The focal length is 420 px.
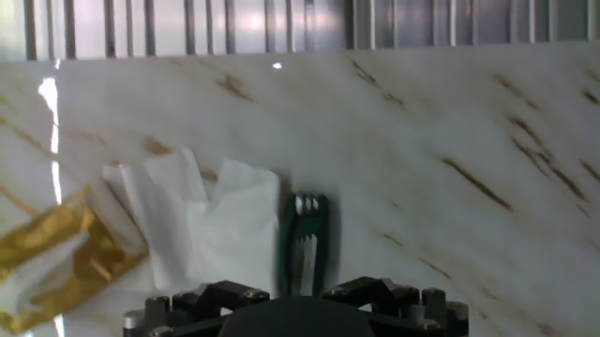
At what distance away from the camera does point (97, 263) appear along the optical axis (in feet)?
1.244

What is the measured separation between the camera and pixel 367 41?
423 mm

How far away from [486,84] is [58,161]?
17.01 inches

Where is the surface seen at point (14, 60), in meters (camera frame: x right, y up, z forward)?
(-0.286, 0.104, 0.421)

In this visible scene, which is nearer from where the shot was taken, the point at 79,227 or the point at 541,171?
the point at 79,227

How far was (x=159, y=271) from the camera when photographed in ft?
1.393

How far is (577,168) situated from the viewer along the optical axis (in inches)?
16.81

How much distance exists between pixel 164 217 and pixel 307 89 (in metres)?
0.192

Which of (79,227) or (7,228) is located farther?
(7,228)

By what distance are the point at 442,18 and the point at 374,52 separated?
7.6 centimetres

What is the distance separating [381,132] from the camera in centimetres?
42.4

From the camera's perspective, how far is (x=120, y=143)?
42.3 centimetres

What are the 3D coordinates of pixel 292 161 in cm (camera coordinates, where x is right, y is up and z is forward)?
(-1.0, 0.3, 42.5)

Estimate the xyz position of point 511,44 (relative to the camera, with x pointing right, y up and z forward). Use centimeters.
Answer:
(20.7, 12.0, 42.2)

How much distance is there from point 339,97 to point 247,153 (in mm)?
108

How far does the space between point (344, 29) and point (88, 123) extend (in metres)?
0.271

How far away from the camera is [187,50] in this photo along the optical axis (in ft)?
1.384

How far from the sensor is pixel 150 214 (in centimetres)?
41.9

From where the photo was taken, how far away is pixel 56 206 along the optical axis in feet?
1.308

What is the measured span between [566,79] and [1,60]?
56.2 cm

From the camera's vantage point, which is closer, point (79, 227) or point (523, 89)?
point (79, 227)
